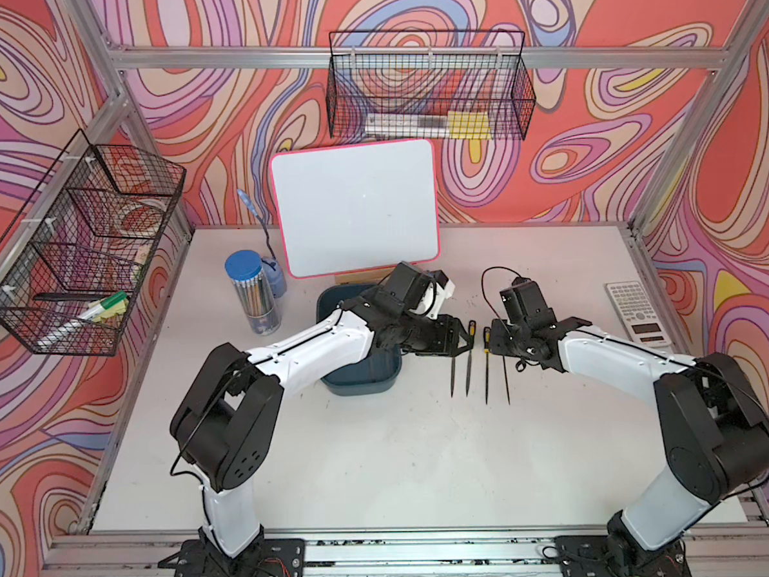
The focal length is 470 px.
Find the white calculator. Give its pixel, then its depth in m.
(630, 300), 1.064 m
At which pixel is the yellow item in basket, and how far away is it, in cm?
(457, 121), 92.3 cm
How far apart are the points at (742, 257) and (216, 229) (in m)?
1.184
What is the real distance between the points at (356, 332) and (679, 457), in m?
0.384
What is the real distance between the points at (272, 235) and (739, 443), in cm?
84.9
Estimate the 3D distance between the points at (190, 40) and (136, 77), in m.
0.145
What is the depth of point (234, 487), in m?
0.497
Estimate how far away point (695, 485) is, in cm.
48.4
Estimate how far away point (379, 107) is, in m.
1.017
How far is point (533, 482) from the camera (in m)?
0.837
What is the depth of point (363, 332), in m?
0.618
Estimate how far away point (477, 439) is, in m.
0.872
